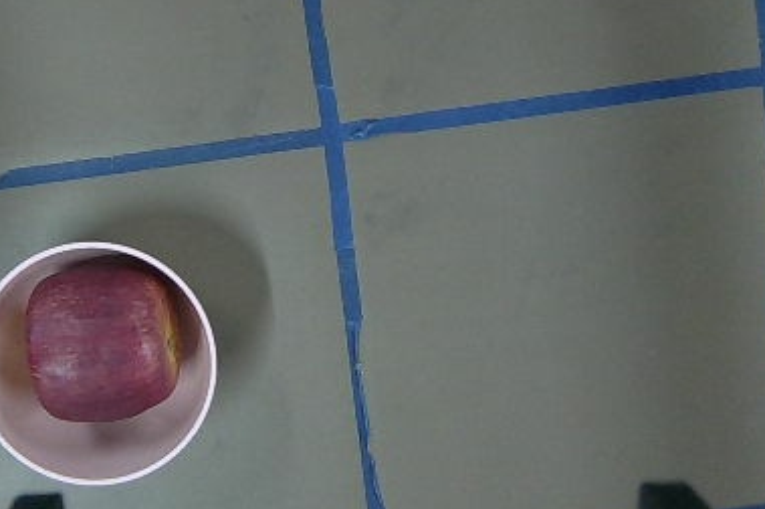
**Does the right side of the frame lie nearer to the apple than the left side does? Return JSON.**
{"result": "no"}

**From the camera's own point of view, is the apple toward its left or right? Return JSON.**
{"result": "left"}

